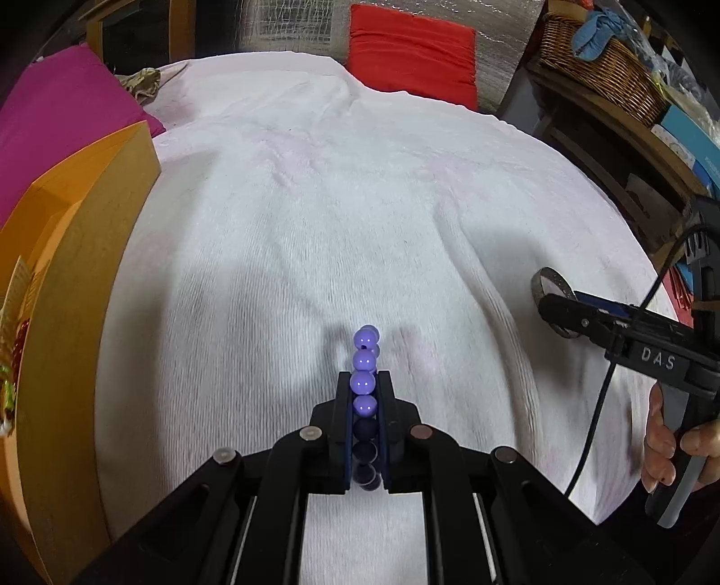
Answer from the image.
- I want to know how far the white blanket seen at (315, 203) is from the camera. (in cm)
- 19.7 centimeters.
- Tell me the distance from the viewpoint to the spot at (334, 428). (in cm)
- 8.1 centimeters.
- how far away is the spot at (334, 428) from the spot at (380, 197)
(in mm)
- 186 millimeters.
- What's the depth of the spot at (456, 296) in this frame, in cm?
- 17.1 centimeters.
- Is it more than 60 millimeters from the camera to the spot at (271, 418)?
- Yes.
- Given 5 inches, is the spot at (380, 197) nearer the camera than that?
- No.
